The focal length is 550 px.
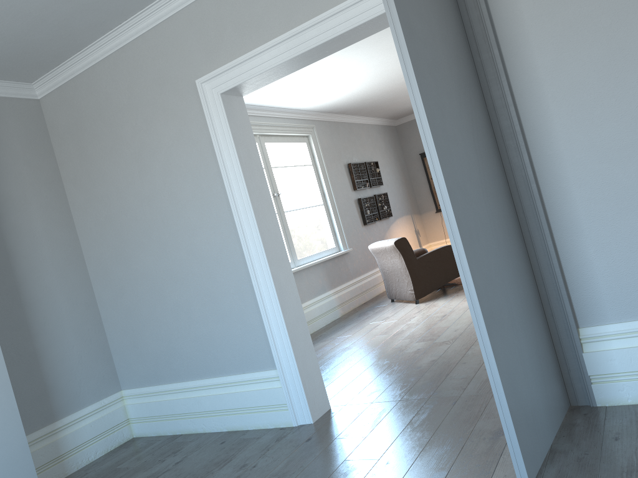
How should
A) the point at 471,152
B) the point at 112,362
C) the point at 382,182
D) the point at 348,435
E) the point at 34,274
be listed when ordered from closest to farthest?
the point at 471,152
the point at 348,435
the point at 34,274
the point at 112,362
the point at 382,182

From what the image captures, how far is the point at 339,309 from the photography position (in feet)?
23.1

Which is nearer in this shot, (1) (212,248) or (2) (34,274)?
(1) (212,248)

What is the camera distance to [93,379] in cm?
402

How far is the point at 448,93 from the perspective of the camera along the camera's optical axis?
223cm

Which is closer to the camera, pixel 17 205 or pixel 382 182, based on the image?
pixel 17 205

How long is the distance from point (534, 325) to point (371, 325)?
354cm

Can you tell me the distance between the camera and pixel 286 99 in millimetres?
6565

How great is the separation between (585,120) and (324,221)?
5.36 meters

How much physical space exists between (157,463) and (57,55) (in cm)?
276

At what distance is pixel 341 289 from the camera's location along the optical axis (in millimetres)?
7233

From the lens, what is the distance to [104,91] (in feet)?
12.6

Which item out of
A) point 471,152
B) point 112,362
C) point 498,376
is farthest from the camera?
point 112,362

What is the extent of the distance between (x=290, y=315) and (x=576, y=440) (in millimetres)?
1717

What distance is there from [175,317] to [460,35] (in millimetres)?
2553

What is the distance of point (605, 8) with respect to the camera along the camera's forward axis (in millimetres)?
2300

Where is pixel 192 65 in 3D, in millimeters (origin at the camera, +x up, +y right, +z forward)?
(1055, -784, 3418)

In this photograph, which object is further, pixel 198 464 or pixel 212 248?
pixel 212 248

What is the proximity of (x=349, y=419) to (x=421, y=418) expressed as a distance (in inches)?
18.7

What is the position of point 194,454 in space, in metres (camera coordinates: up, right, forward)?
(-1.34, -0.76, 3.38)

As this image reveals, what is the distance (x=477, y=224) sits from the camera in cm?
216

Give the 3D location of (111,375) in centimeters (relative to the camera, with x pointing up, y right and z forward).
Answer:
(-105, -156, 415)

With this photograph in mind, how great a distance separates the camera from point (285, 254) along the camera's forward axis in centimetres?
350
